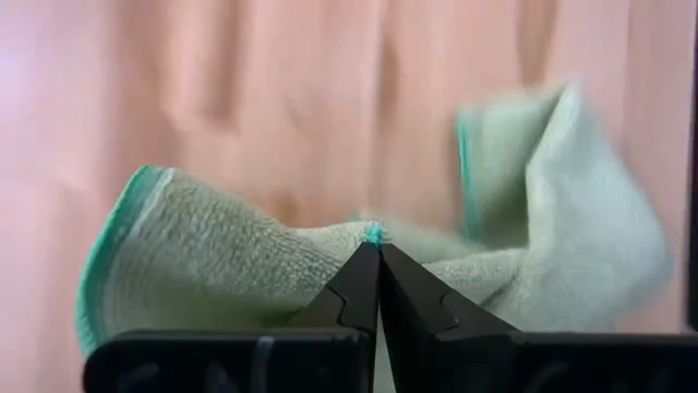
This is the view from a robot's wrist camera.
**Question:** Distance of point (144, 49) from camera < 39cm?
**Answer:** Yes

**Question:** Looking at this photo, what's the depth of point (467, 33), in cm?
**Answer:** It's roughly 23.9cm from the lens.

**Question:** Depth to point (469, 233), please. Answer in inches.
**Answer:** I'd estimate 9.1in.

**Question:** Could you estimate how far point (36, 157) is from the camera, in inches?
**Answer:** Roughly 8.5in from the viewpoint.

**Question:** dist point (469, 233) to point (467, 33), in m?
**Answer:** Roughly 0.135m.

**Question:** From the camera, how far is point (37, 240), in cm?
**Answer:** Estimated at 21.4cm.

